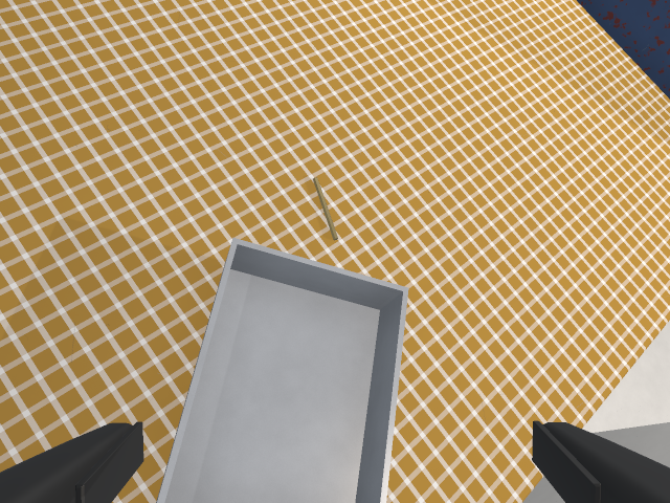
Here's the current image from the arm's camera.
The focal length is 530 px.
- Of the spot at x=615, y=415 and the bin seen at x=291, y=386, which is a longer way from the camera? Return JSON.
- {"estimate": "spot at x=615, y=415"}
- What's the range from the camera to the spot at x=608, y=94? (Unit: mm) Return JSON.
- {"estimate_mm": 710}
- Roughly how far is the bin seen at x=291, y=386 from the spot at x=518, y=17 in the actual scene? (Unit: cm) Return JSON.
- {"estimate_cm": 59.5}
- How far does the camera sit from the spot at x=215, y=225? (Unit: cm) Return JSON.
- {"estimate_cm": 45.8}
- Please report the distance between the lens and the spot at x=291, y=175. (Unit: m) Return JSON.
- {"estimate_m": 0.503}
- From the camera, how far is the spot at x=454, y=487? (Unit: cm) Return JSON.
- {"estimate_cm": 42.9}
